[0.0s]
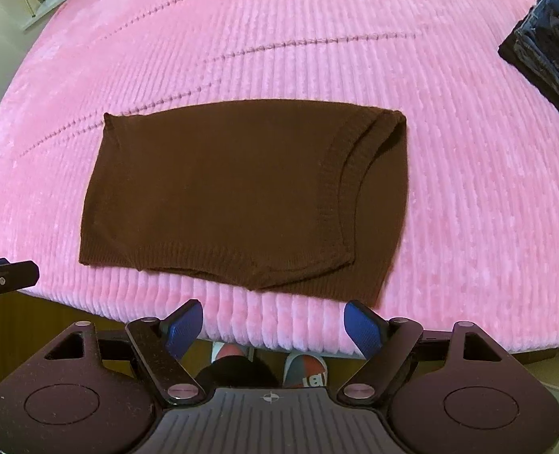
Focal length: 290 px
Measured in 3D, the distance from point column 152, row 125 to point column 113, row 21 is 50.5 centimeters.
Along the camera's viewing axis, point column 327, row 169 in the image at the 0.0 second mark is 34.0 centimeters out.
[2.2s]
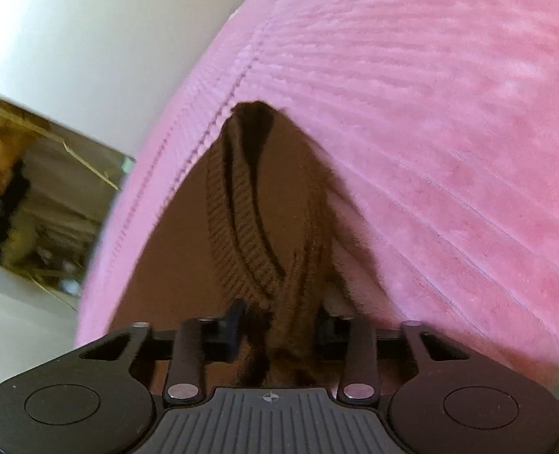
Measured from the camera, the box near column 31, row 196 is 146.4 centimeters away.
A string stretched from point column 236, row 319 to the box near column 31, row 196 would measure 213.4 centimeters.
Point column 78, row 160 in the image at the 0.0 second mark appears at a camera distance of 44.6 centimeters.
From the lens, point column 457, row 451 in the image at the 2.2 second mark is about 3.5 centimeters away.
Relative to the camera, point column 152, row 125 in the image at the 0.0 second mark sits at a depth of 41.6 centimeters.
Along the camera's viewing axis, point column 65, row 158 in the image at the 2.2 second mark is 144.6 centimeters out.
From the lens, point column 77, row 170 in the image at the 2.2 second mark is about 152.0 centimeters away.
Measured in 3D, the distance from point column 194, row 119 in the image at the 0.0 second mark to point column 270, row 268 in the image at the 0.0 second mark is 24.3 centimeters.
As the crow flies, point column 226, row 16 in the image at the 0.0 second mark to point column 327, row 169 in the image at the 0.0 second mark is 40.3 centimeters.
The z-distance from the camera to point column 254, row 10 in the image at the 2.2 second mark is 61.6 centimeters.
